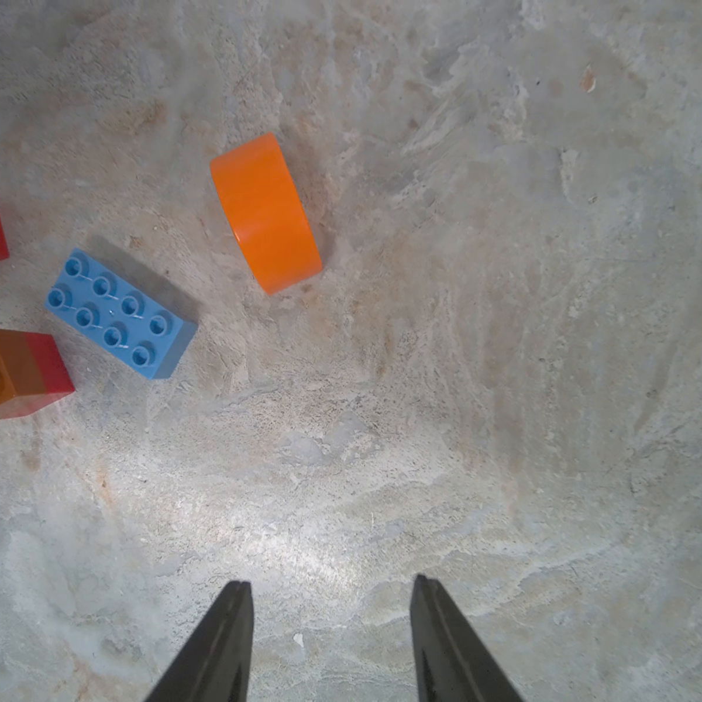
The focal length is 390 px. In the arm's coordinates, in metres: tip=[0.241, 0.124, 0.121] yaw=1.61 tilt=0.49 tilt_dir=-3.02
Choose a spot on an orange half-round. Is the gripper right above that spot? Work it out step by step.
Orange half-round: pixel (260, 198)
Going straight down, the gripper lands at: (342, 481)
Error right in the image: about -0.035 m
Error up in the image: about 0.121 m
Image right, in the arm's axes = (cos(yaw), sin(yaw)) = (cos(1.61), sin(1.61)) = (-0.039, 0.999)
Image up, in the arm's axes = (-sin(yaw), cos(yaw)) = (-0.999, -0.039)
Move = error right * image right + error up * image up = -0.035 * (-0.039, 0.999) + 0.121 * (-0.999, -0.039) = (-0.120, -0.040) m
Target = tip + move = (0.241, 0.124) + (-0.120, -0.040) = (0.121, 0.084) m
Distance to move = sqrt((-0.120)^2 + (-0.040)^2) = 0.126 m
Lined up (within 0.02 m)? 0.126 >= 0.02, so no
